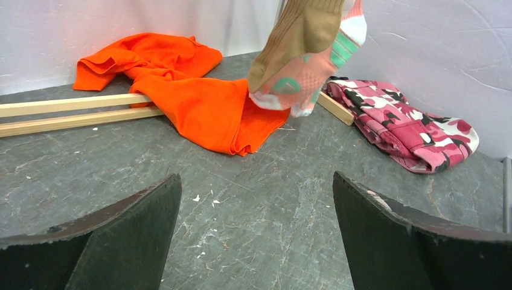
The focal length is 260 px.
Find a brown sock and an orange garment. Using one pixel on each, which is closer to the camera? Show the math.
Brown sock: pixel (304, 31), depth ≈ 36.5 cm
Orange garment: pixel (212, 112), depth ≈ 44.3 cm
Compare the depths: 36.5 < 44.3
Closer: brown sock
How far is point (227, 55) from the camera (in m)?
0.778
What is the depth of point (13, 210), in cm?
27.2
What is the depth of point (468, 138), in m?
0.570
